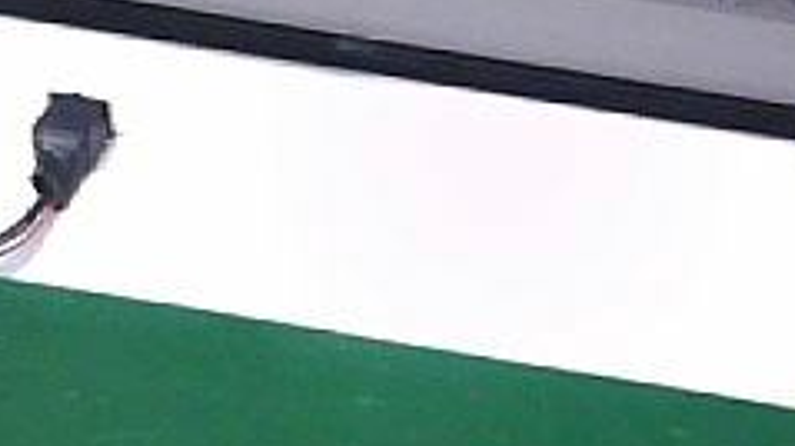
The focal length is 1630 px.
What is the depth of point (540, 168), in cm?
53.1
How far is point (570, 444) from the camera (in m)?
0.363
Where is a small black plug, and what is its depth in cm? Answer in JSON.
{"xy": [74, 131], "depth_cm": 51.3}
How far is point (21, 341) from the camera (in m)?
0.376
